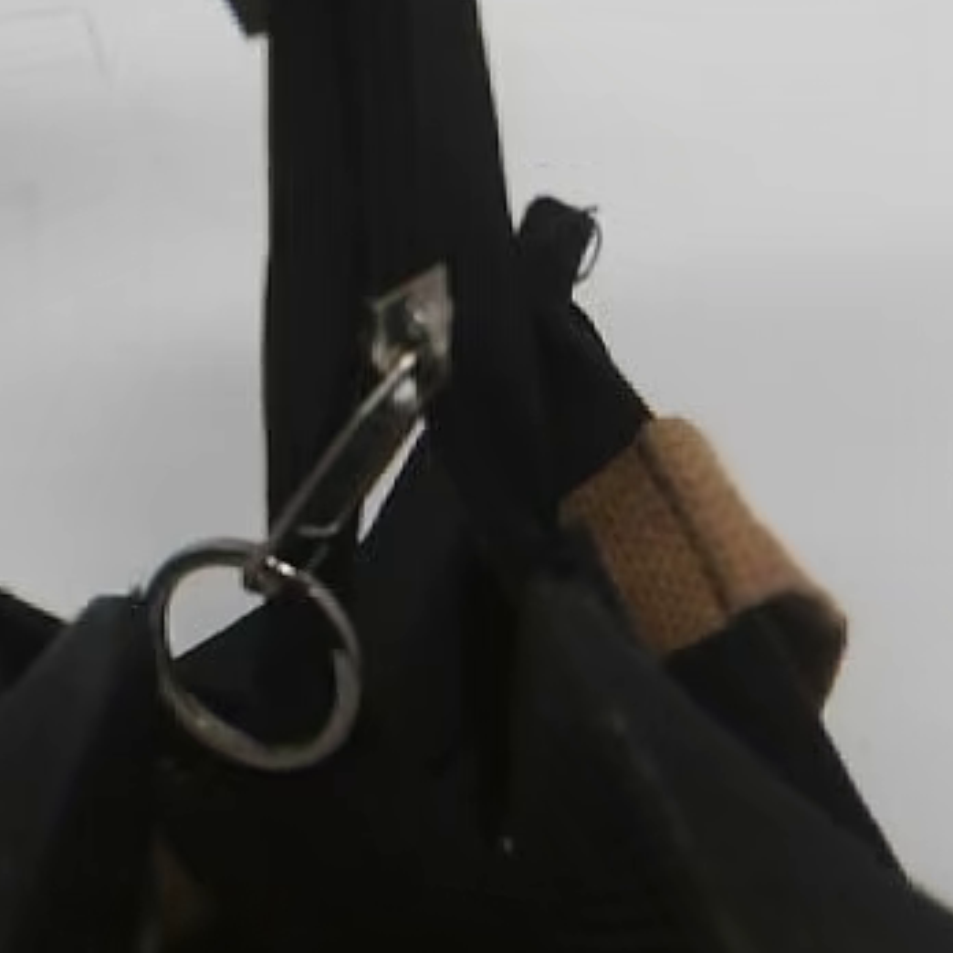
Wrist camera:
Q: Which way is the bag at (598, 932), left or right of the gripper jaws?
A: right
